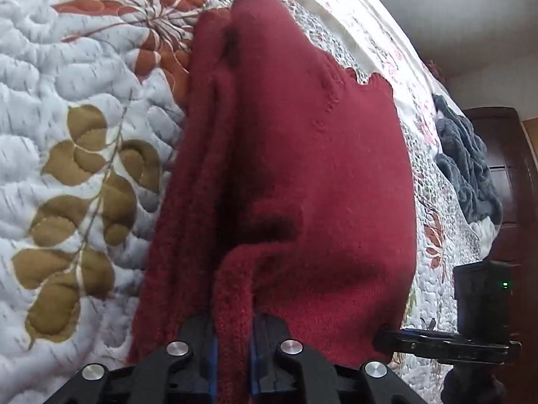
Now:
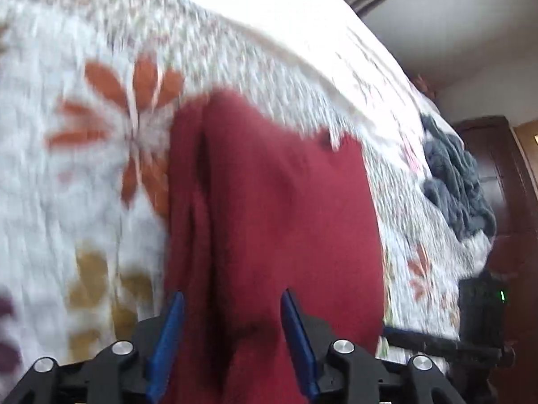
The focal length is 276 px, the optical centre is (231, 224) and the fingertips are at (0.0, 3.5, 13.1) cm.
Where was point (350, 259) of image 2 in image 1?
[383, 198]
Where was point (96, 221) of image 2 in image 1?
[100, 90]
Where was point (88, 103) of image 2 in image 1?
out of view
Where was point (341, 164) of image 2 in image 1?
[373, 100]
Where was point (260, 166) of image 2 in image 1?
[295, 70]
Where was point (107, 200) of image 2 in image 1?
[117, 71]
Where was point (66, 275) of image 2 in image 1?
[51, 137]
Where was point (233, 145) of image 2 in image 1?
[267, 41]
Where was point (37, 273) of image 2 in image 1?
[13, 131]
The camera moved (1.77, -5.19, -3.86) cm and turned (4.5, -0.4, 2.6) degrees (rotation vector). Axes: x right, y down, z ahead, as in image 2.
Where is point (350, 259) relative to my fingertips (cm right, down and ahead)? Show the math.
Same point in image 1: (383, 198)
Lens distortion: too large to triangulate
Estimated depth ~ 22.9 cm
Right of the camera ~ 10.7 cm
Down from the camera ~ 3.2 cm
From the fingertips = (right, down, depth) - fingertips = (10.7, 3.2, 22.9) - (0.0, 3.5, 13.1) = (10.7, -0.3, 9.8) cm
If I closed now, would that point be between the fingertips? no
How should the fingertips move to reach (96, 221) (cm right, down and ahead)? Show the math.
Same point in image 1: (100, 90)
Lens distortion: too large to triangulate
Estimated depth ~ 15.0 cm
Right of the camera ~ -8.1 cm
Down from the camera ~ -0.2 cm
From the fingertips = (right, down, depth) - fingertips = (-8.1, -0.2, 15.0) - (0.0, 3.5, 13.1) = (-8.1, -3.7, 1.9) cm
If I closed now, would that point be between the fingertips? no
